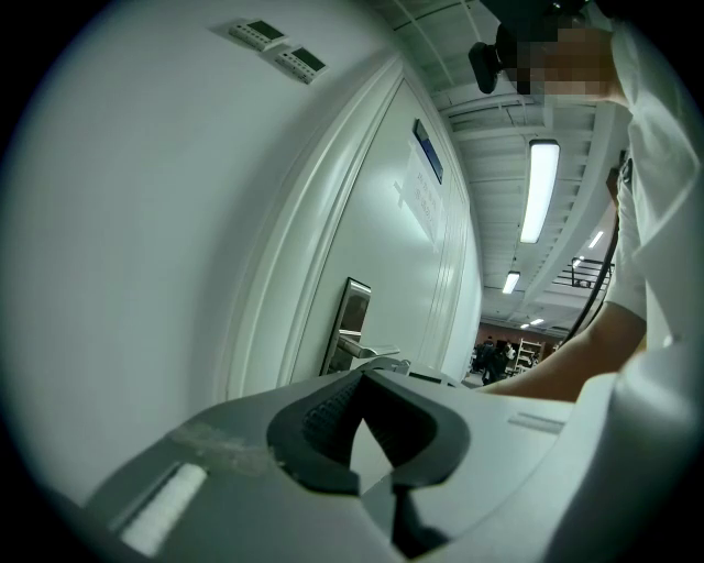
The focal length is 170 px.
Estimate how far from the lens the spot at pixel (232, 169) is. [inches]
5.9 inches
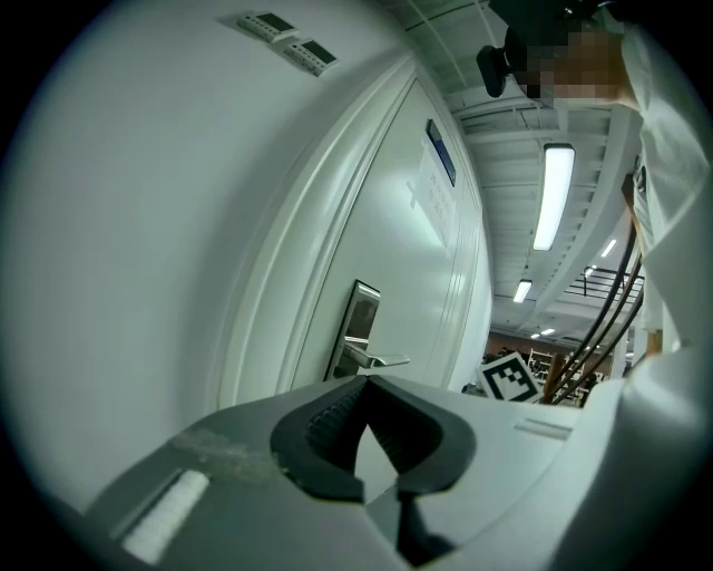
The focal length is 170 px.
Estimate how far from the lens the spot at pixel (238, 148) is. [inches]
5.3 inches
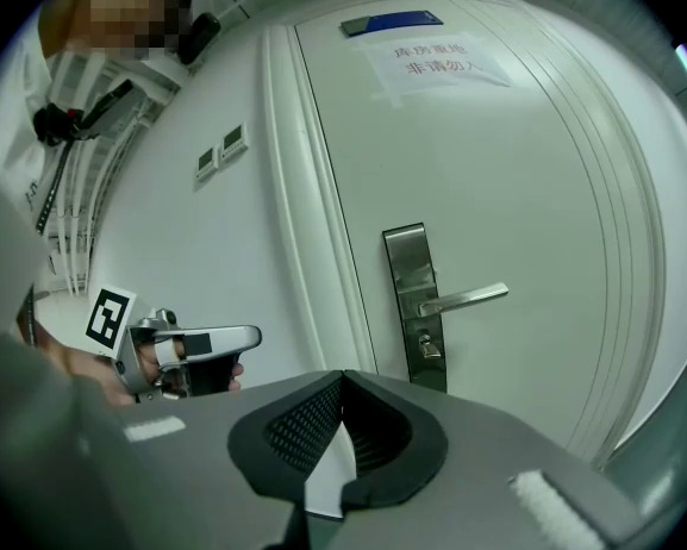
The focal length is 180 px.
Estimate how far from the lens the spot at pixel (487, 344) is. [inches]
10.3 inches
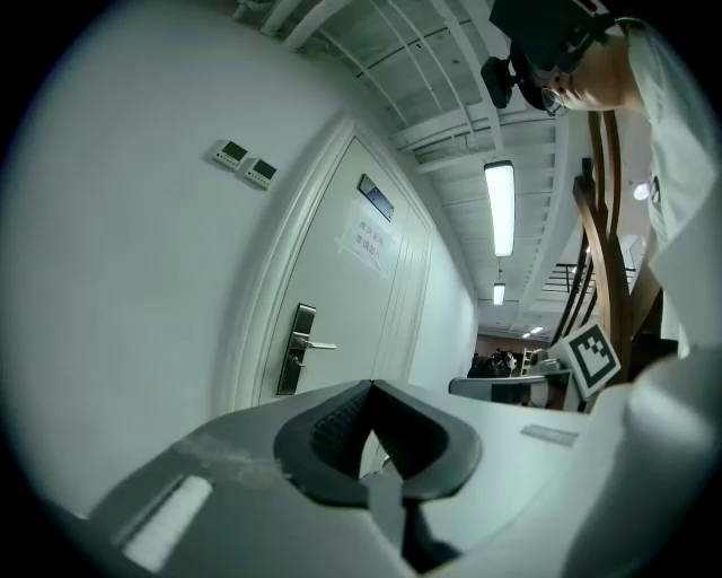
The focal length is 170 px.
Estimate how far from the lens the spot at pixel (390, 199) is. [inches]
36.5 inches
